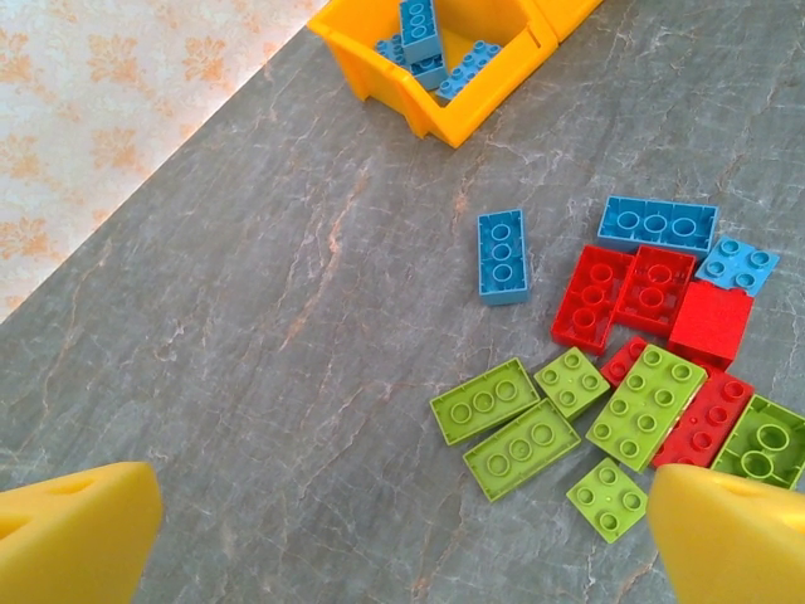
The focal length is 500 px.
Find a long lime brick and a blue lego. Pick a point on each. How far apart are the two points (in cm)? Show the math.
Long lime brick: at (660, 384), depth ~ 26.1 cm
Blue lego: at (733, 264), depth ~ 28.5 cm
Gap in the image plane ~ 8.6 cm
Depth gap = 28.5 - 26.1 = 2.4 cm
Distance = sqrt(gap in the image plane**2 + depth gap**2) = sqrt(8.6**2 + 2.4**2) = 8.9 cm
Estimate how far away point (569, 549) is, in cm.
27.4
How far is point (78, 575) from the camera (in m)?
0.073
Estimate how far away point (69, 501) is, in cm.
7.3
